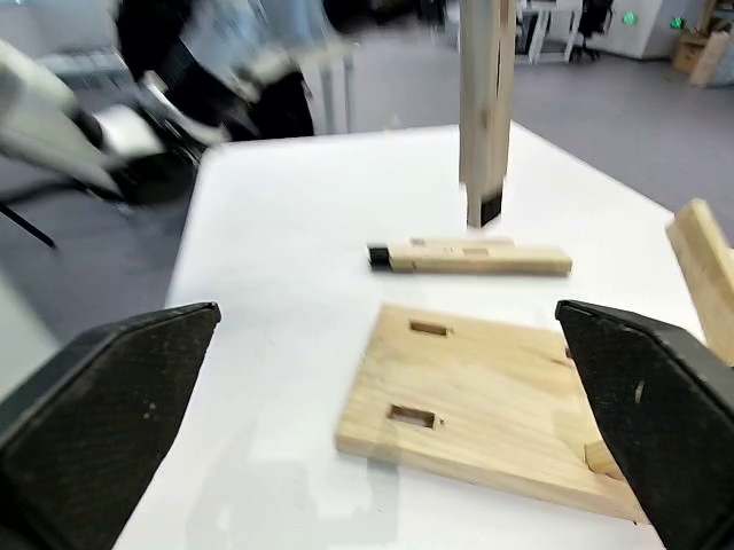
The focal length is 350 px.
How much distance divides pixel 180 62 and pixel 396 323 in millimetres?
277

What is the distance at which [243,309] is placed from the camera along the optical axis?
1.207 ft

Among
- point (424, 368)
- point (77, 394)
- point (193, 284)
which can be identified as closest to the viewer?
point (77, 394)

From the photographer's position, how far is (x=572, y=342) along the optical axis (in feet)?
0.298

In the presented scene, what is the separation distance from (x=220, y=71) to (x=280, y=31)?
6.1 cm

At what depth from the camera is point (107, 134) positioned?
0.919ft

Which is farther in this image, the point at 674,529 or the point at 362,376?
the point at 362,376

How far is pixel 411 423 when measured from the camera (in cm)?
25.3

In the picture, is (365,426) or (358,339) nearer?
(365,426)

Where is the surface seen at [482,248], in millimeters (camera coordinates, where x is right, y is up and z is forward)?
(122, 54, 426)

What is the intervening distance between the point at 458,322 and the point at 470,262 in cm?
10.5

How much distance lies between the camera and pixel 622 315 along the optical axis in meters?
0.077

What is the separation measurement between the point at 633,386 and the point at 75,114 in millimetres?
370

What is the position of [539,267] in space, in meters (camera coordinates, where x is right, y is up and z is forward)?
(0.181, 0.028, 0.401)

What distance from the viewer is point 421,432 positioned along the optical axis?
244 millimetres

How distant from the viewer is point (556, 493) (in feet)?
0.726

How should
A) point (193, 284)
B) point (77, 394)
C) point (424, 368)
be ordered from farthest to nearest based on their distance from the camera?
point (193, 284)
point (424, 368)
point (77, 394)

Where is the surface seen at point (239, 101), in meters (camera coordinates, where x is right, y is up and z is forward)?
(-0.121, 0.162, 0.296)

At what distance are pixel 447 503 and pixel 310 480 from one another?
0.096 metres

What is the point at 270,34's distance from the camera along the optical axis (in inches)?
9.86

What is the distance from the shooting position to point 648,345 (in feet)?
0.214

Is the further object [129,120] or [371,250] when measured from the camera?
[371,250]

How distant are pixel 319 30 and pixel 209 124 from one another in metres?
0.129
